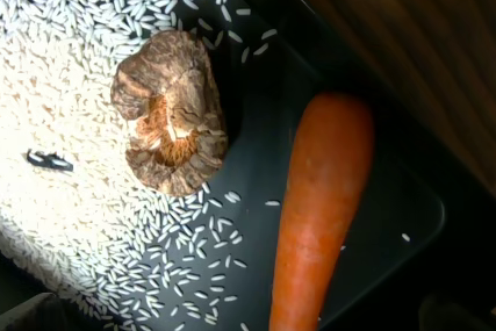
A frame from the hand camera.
Q1. Which way should you move, and how far in each direction, so you point directly at the orange carrot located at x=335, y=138 in centimeters? Answer in JSON. Positive means left and up.
A1. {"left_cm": -3.3, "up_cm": 2.6}

Q2. Quick one: lateral offset from the jaws to the black tray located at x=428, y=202 in centimeters? Answer in JSON. Count left as positive.
A2. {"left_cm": -8.5}

Q3. From the tips of the fingers, how far forward along the approach axis is the black tray in centimeters? Answer in JSON.
A3. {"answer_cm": 7.9}

